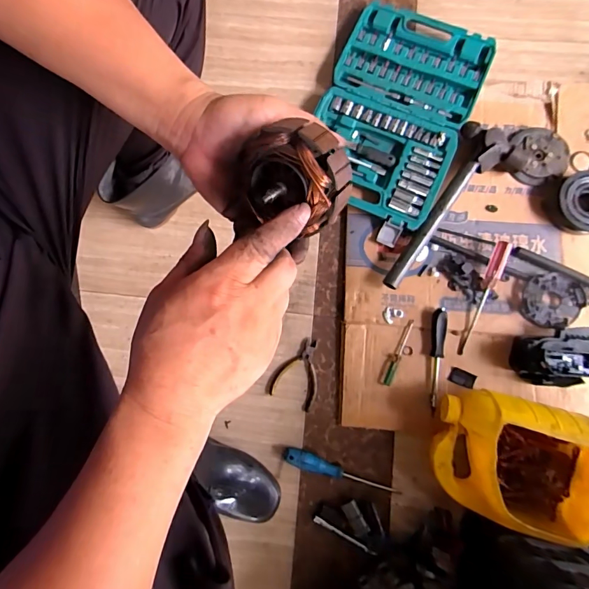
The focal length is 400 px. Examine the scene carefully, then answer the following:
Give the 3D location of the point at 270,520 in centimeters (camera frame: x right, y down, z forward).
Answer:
(-4.6, 37.1, 69.6)

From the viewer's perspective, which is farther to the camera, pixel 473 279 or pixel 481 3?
pixel 481 3

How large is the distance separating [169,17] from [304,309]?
0.49m

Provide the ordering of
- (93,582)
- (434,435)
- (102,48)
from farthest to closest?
(434,435) → (102,48) → (93,582)

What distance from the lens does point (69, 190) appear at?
1.240ft

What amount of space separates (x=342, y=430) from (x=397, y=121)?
548 millimetres

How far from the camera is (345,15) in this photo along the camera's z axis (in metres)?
0.79

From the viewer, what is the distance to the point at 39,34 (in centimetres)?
25.4

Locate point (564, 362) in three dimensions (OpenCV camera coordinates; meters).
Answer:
(0.399, 0.098, 0.678)

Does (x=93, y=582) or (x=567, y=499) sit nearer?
(x=93, y=582)

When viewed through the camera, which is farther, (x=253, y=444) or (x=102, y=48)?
(x=253, y=444)

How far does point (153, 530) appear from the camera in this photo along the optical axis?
21.8cm

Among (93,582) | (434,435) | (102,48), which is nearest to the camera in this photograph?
(93,582)

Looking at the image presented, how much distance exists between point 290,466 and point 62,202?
55.0 cm

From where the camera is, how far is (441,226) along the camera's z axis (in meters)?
0.75

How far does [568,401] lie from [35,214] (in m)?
0.82

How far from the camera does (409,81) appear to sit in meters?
0.75

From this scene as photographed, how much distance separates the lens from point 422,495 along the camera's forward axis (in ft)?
2.35

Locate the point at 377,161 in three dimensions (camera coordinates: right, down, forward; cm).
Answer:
(14.1, -23.8, 72.4)

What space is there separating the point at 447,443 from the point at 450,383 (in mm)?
99

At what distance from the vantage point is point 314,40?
776 millimetres

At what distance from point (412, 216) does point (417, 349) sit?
227mm

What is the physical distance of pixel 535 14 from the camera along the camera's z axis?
82.4 cm
